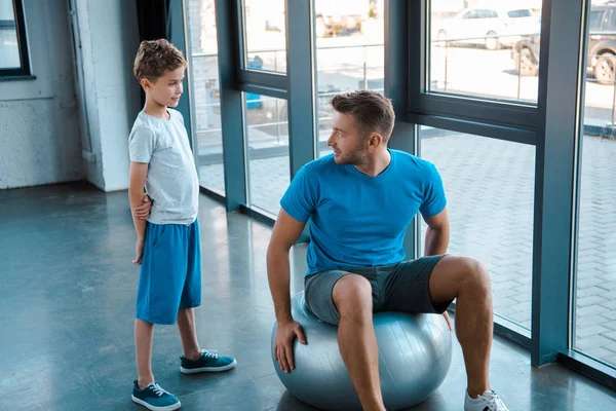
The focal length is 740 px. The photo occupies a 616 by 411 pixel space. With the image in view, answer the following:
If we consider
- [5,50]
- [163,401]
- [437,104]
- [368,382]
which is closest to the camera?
[368,382]

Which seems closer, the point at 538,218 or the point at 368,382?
the point at 368,382

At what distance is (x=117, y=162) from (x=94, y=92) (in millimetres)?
593

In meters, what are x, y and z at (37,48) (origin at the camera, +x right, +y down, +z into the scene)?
(-2.29, -1.32, 6.25)

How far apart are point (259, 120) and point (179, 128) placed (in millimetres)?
2495

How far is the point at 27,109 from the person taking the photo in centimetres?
627

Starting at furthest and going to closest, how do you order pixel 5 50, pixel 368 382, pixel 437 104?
pixel 5 50, pixel 437 104, pixel 368 382

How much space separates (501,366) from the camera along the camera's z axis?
2.80 m

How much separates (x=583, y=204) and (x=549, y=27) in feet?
2.24

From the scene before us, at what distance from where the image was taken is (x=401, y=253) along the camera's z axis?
2.51 meters

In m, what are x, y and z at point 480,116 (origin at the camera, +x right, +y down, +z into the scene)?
(0.72, -0.37, 3.07)

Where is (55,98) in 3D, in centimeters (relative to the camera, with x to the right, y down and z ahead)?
(-217, -92, 636)

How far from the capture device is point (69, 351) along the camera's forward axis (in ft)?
10.0

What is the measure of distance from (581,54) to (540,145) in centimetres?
34

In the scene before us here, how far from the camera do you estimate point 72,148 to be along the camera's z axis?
6.50 meters

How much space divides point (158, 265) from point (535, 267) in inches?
53.6

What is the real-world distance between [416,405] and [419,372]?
21 centimetres

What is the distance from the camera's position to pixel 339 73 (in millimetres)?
4238

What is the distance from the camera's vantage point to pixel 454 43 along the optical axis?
10.7 feet

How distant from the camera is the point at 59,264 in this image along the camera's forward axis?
166 inches

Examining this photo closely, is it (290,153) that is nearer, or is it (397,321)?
(397,321)

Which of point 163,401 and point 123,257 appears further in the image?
point 123,257

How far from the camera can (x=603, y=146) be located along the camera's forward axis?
2.65 meters
